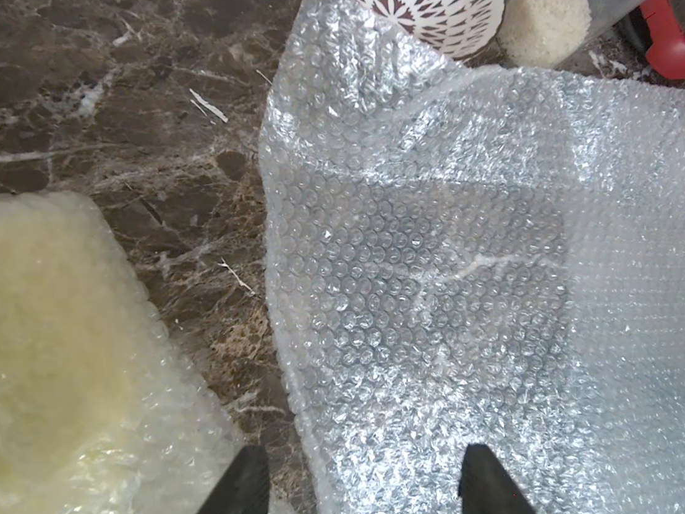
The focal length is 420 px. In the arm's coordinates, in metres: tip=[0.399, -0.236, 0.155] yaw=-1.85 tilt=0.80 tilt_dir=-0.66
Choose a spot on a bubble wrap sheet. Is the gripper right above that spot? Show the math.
Bubble wrap sheet: at (523, 286)
Going straight down, the gripper lands at: (271, 400)
Offset right in the image ≈ 0.170 m
Offset up in the image ≈ 0.063 m
Image right, in the arm's axes = (cos(yaw), sin(yaw)) = (cos(-1.85), sin(-1.85)) = (-0.276, -0.961)
Image up, in the arm's axes = (-sin(yaw), cos(yaw)) = (0.961, -0.276)
Move = offset right * image right + offset up * image up = 0.170 * (-0.276, -0.961) + 0.063 * (0.961, -0.276) = (0.014, -0.181) m
Goal = tip + move = (0.399, -0.236) + (0.014, -0.181) = (0.413, -0.417) m
Distance to move = sqrt(0.014^2 + (-0.181)^2) = 0.182 m
Lined up (within 0.02 m)? 0.182 >= 0.02, so no
